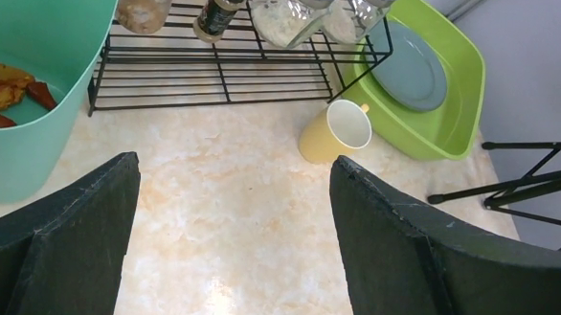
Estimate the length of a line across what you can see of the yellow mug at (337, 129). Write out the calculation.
Actual size ~ 11.9 cm
Edges: (300, 150), (366, 114)
Size in pixels = sqrt((366 - 300)**2 + (150 - 114)**2) = 75 px
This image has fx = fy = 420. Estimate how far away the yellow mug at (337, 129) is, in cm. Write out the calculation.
Distance from the camera = focal length * actual size / size in pixels = 420 * 11.9 / 75 = 66.6 cm
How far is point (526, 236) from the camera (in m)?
0.811
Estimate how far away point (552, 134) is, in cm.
84.2
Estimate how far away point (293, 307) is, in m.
0.569
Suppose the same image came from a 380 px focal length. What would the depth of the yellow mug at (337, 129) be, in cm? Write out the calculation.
Distance from the camera = focal length * actual size / size in pixels = 380 * 11.9 / 75 = 60.3 cm
